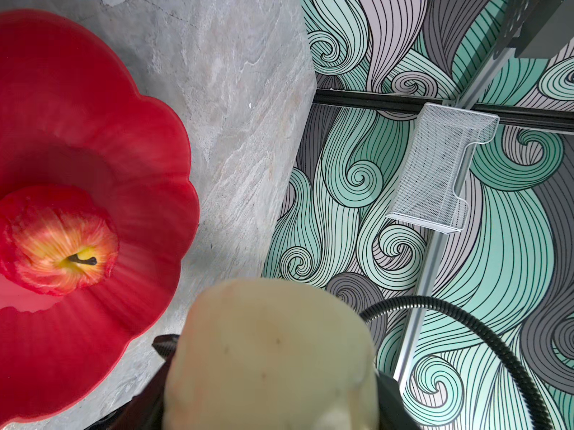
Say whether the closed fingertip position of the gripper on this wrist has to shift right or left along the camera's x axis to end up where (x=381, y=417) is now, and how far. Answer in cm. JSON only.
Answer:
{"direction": "right", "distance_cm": 3.6}

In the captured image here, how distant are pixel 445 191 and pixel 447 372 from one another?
41.9 centimetres

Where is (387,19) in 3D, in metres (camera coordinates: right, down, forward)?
(0.205, -0.382, 0.541)

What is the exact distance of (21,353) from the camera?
0.16 meters

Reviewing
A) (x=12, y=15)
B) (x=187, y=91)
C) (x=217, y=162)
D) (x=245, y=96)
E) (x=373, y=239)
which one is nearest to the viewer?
(x=12, y=15)

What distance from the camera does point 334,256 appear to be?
731 millimetres

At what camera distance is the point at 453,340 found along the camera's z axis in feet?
2.10

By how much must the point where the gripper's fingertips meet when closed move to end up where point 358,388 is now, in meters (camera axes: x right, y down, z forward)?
(0.031, -0.008, -0.024)

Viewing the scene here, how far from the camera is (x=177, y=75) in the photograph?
260 millimetres

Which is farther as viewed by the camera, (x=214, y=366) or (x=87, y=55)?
(x=87, y=55)

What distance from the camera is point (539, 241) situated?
0.64 m

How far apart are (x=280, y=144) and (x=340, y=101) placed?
0.32 meters

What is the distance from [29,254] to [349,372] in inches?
6.64

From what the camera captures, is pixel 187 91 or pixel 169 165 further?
pixel 187 91

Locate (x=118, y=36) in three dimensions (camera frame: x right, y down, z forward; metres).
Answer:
(-0.145, -0.143, 0.195)

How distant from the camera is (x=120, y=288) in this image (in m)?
0.23

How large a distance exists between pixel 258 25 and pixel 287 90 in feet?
0.55

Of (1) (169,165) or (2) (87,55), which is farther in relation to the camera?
(1) (169,165)

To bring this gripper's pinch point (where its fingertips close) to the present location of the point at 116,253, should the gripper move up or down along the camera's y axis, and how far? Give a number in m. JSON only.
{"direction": "up", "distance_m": 0.026}

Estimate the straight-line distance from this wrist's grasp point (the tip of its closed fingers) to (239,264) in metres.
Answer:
0.46

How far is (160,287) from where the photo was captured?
10.03 inches

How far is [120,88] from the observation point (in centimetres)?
16.3

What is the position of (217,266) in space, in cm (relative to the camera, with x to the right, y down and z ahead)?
(-13.4, 9.1, 44.1)

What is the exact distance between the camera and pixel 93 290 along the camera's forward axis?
21.4 centimetres

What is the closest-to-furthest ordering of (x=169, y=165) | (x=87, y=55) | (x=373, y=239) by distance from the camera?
(x=87, y=55), (x=169, y=165), (x=373, y=239)

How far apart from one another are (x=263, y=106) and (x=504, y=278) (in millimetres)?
683

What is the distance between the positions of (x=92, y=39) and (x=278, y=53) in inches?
15.67
